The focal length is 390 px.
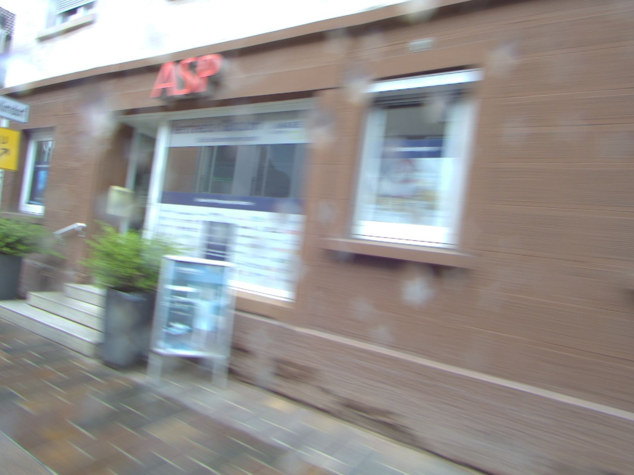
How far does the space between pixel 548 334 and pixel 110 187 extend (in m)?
5.71

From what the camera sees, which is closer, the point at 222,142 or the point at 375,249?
the point at 375,249

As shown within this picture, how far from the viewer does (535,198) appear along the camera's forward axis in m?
2.85

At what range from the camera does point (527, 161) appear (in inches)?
114

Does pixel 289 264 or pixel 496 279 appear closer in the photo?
pixel 496 279

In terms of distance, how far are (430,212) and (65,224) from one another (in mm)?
5349

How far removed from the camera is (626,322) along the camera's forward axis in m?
2.52

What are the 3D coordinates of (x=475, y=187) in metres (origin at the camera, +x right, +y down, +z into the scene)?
(1.22, -0.37, 3.05)

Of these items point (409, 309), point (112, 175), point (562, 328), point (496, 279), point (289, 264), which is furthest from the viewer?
point (112, 175)

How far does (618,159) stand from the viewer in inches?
104

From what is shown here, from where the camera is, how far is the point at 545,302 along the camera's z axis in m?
2.73

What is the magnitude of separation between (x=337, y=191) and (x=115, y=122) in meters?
3.99

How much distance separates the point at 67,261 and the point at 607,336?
6.36m

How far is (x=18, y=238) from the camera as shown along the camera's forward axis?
5.47 m

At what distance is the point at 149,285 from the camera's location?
3815mm

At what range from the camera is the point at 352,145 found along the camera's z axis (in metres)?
3.66

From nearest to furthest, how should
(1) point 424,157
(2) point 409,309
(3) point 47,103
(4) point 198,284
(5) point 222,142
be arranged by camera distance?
1. (2) point 409,309
2. (1) point 424,157
3. (4) point 198,284
4. (5) point 222,142
5. (3) point 47,103

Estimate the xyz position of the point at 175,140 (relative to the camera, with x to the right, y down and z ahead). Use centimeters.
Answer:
(-189, -124, 522)

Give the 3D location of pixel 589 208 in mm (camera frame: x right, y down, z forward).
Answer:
(1844, -185, 2687)

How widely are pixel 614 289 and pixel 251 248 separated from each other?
3265 mm

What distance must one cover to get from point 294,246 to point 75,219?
146 inches

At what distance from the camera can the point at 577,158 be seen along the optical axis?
108 inches

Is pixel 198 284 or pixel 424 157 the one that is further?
pixel 198 284
